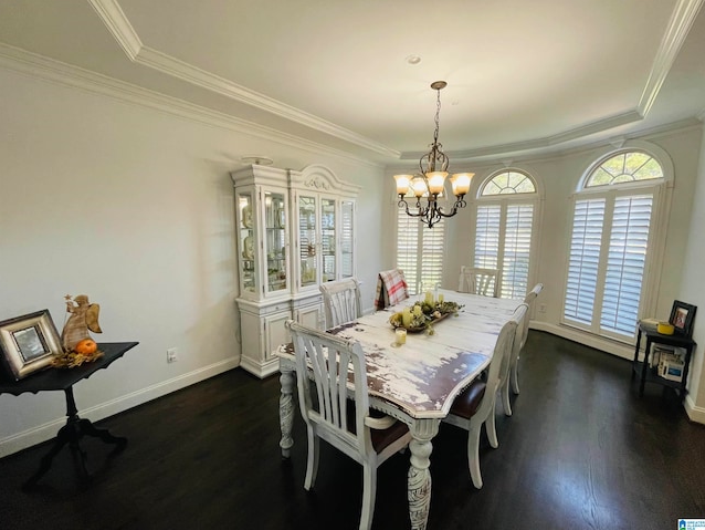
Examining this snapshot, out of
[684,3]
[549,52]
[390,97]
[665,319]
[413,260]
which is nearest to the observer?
[684,3]

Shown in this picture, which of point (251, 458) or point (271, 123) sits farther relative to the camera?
point (271, 123)

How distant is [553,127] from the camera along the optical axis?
346 cm

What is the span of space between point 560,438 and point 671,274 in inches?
96.2

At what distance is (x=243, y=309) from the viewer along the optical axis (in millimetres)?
3180

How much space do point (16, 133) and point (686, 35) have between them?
407 centimetres

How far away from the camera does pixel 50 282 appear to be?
82.7 inches

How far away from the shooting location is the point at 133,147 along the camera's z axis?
2404 millimetres

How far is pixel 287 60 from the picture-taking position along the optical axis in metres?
2.13

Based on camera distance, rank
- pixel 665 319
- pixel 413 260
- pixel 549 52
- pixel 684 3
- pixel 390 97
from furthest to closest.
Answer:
pixel 413 260
pixel 665 319
pixel 390 97
pixel 549 52
pixel 684 3

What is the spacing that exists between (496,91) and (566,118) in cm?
121

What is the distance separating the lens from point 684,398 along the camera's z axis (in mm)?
2638

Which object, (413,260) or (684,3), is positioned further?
(413,260)

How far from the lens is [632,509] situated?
1.67 m

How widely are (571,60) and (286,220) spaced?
8.89 ft

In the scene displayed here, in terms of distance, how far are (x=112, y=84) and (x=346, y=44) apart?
179 centimetres

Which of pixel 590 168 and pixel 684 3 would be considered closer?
pixel 684 3

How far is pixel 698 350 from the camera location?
250 centimetres

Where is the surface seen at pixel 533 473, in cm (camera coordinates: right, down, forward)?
(117, 135, 193)

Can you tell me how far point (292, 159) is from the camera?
11.9 ft

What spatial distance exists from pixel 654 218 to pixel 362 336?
142 inches

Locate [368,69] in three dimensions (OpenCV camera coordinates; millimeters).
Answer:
(120, -1477, 2245)

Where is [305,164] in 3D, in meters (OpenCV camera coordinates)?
(-0.60, -1.29, 3.80)
